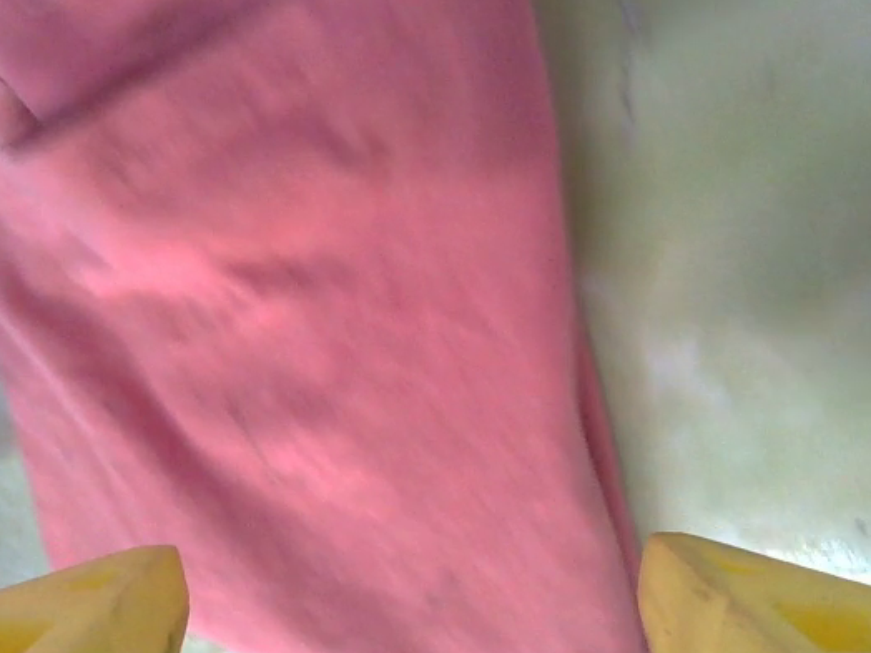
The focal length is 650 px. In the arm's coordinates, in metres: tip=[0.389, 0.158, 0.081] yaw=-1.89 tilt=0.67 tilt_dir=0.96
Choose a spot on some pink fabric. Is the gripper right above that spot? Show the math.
Pink fabric: at (253, 200)
Where the gripper would land: (575, 429)
Error right in the picture ≈ -0.081 m
Error up in the picture ≈ 0.048 m
Picture right, in the arm's axes = (cos(yaw), sin(yaw)) = (cos(-1.89), sin(-1.89)) = (-0.314, -0.949)
Picture up, in the arm's axes = (-sin(yaw), cos(yaw)) = (0.949, -0.314)
Move = error right × picture right + error up × picture up = -0.081 × (-0.314, -0.949) + 0.048 × (0.949, -0.314) = (0.071, 0.062) m
Target = tip + move = (0.389, 0.158) + (0.071, 0.062) = (0.460, 0.220) m
Length of the move = √(0.071² + 0.062²) = 0.094 m
Lined up (within 0.02 m)? 0.094 ≥ 0.02, so no
